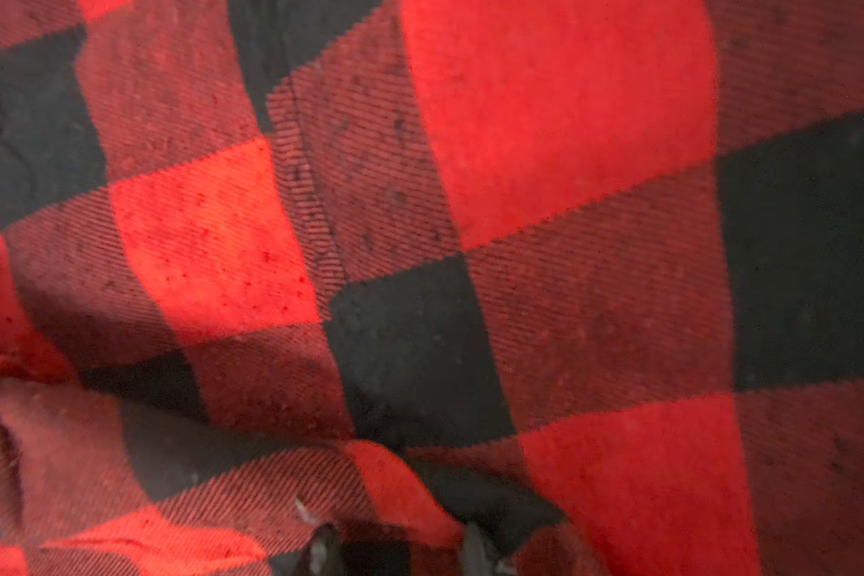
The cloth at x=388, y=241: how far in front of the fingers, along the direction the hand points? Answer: I'd say 0.9 inches.
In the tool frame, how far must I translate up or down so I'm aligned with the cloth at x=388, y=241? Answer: It's 2.4 inches up in the gripper's frame.
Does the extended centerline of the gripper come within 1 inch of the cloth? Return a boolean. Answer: false
